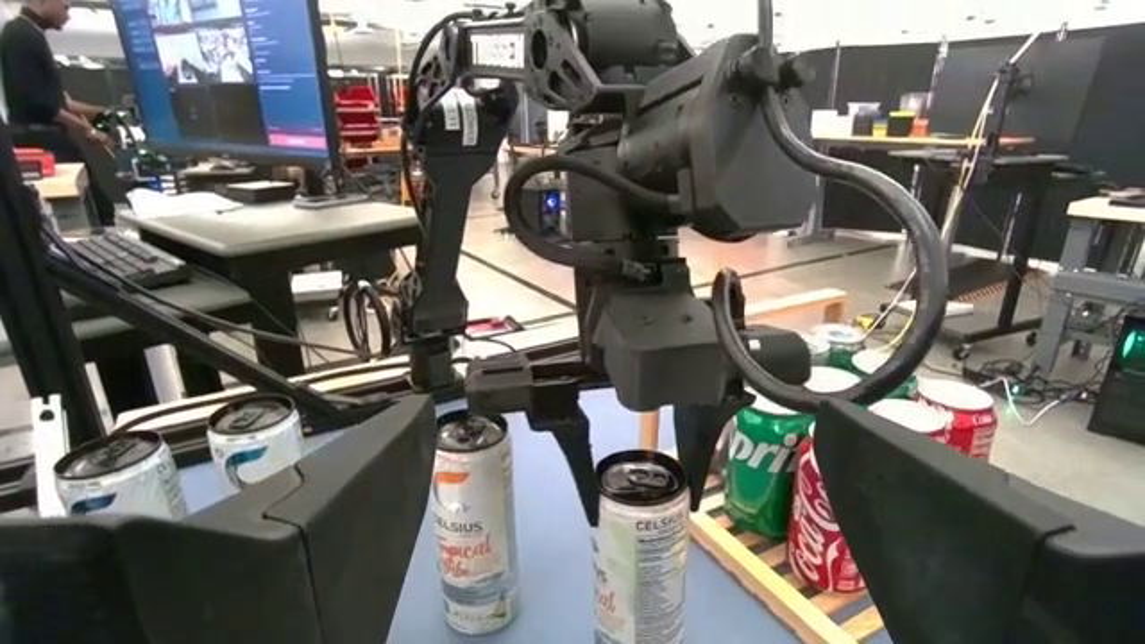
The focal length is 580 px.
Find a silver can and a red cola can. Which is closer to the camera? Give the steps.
Silver can: at (474, 519), depth ≈ 37.2 cm
Red cola can: at (952, 396), depth ≈ 48.2 cm
Depths: 37.2 < 48.2
Answer: silver can
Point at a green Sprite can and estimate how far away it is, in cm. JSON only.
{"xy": [773, 428], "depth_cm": 46.1}
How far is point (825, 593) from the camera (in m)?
0.44
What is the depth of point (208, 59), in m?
1.07
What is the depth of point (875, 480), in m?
0.09
